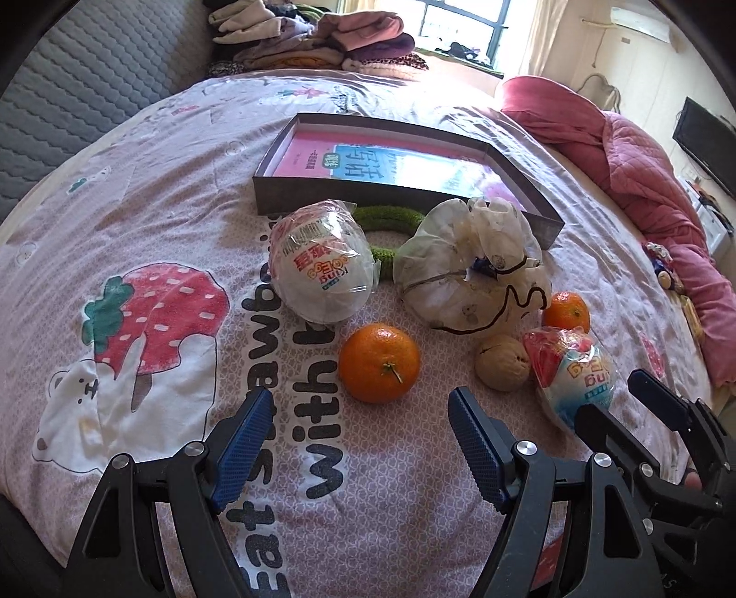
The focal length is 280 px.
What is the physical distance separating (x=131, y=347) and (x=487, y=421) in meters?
0.182

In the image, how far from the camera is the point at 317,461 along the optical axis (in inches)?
4.45

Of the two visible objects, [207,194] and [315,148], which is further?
[315,148]

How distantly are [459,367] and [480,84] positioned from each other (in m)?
3.207

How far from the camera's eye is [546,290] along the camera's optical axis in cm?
14.0

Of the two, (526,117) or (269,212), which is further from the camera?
(526,117)

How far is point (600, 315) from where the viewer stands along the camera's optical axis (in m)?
0.201

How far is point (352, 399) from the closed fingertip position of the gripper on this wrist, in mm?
10

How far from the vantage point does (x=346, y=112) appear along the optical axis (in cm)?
41.8

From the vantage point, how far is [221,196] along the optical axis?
0.222 m

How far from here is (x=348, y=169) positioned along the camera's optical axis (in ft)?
0.900

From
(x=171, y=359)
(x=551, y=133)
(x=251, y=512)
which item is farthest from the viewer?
(x=551, y=133)

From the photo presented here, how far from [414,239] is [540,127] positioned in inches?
34.52

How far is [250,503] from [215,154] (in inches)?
13.63

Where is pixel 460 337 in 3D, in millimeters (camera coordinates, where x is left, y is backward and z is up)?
(-58, -162, -13)

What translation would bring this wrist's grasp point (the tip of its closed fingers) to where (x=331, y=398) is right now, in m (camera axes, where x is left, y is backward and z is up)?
(0.015, -0.003, -0.005)

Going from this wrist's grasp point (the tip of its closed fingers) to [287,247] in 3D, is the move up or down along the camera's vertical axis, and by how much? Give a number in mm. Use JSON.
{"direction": "up", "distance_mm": 66}

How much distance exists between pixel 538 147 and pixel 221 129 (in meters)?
0.651

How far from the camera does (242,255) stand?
17.9cm

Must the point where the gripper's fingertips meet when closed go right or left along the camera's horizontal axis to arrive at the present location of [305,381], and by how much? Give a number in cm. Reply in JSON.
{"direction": "left", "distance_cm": 2.9}

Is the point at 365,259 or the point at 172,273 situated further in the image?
the point at 172,273

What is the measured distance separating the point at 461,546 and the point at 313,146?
1.309 ft

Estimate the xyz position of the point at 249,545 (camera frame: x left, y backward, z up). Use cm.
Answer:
(4.9, -8.5, -9.9)

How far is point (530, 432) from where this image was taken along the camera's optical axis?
0.133 m

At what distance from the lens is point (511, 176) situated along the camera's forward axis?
12.46 inches

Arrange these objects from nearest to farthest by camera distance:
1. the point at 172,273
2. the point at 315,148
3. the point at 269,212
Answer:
1. the point at 172,273
2. the point at 269,212
3. the point at 315,148

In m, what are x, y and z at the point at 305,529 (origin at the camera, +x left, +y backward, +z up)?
(0.025, -0.093, -0.090)
